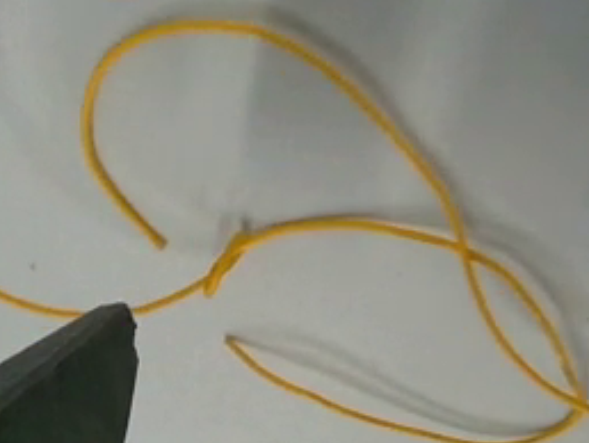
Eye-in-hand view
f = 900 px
How much depth separates the spot at x=10, y=371 from the spot at x=551, y=425 in centimetres?
8.7 cm
How much depth separates the spot at x=560, y=17 from the spot at x=202, y=117 in centimetres?
4.0 cm
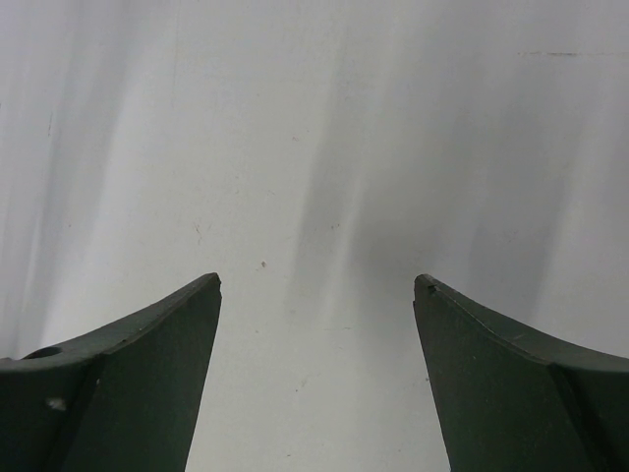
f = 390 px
How much depth separates the spot at x=145, y=174 from the spot at x=28, y=63 in centimetres?
12.5 cm
How much depth separates the spot at x=508, y=41 from the spot at x=316, y=295 in centimetres?
5.0 cm
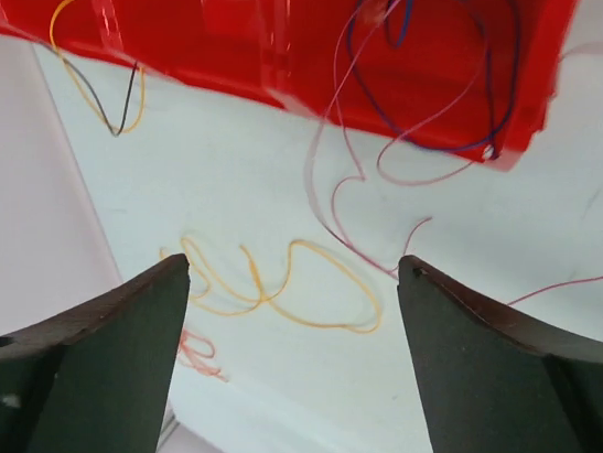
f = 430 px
How much depth separates the spot at x=475, y=17 from the spot at x=17, y=132 in centimetres?
25.9 cm
How much depth separates the spot at x=553, y=3 from the spot at x=23, y=252 in centimetres?
39.4 cm
